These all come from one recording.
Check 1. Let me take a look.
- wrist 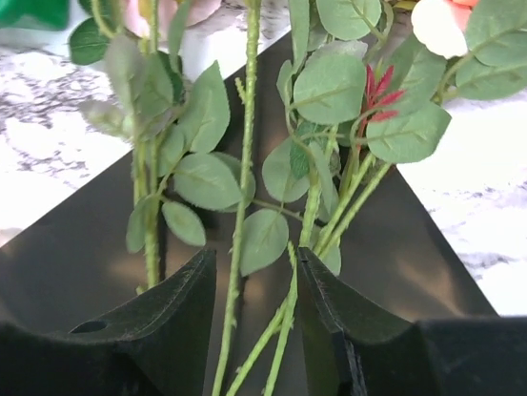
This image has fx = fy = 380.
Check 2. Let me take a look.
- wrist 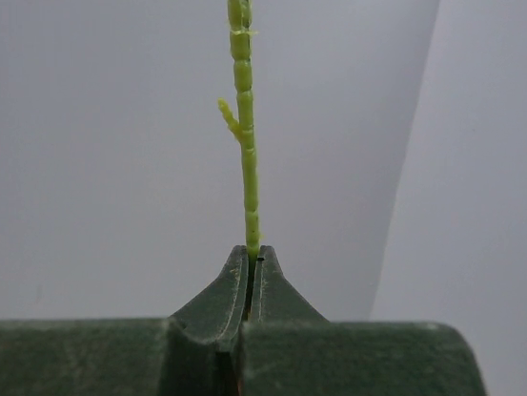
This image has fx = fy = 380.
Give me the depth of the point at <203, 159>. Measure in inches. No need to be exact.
~21 inches
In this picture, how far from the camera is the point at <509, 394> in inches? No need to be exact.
~17 inches
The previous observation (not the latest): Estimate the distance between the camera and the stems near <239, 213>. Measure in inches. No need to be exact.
~9 inches
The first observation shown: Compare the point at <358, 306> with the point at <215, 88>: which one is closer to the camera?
The point at <358, 306>
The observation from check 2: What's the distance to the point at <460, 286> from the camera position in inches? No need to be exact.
~20 inches
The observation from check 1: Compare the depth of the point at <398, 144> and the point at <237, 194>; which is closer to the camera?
The point at <398, 144>
